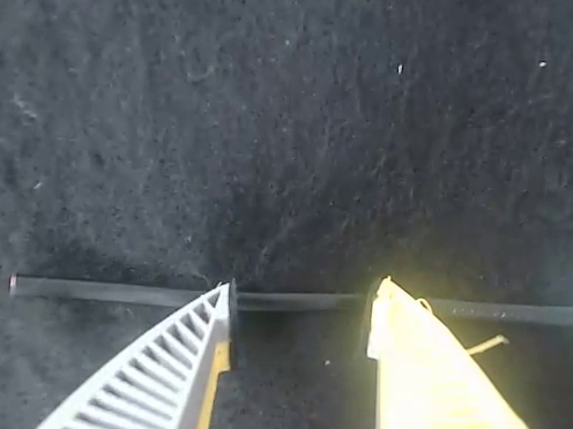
[request] Determine whether the spot at (521, 203) is positioned at a distance of less than 20 centimetres from the camera.
[reply] yep
[request] Determine whether the spot at (362, 76) is positioned at a distance of less than 6.1 centimetres from the camera.
[reply] nope
[request] Determine whether the spot at (247, 378) is positioned at a distance of less than 20 centimetres from the camera.
[reply] yep
